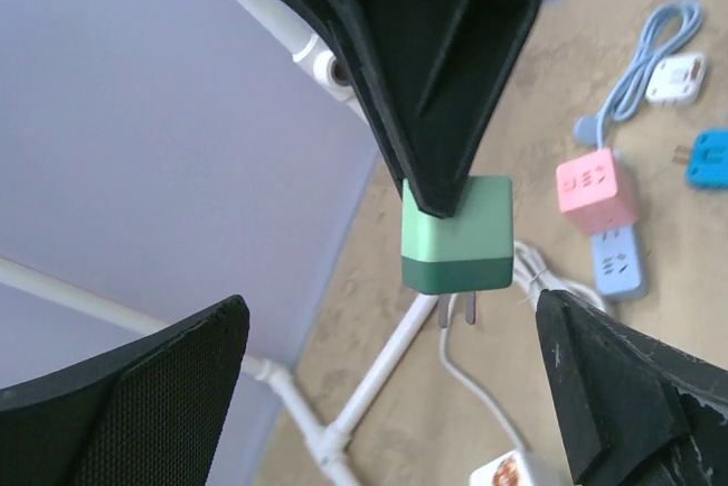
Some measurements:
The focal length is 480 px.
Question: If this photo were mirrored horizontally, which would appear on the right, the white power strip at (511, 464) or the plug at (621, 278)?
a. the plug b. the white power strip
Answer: b

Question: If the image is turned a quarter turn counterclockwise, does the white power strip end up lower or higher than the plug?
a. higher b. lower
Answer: b

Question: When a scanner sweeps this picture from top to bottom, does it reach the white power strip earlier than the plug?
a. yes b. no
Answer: b

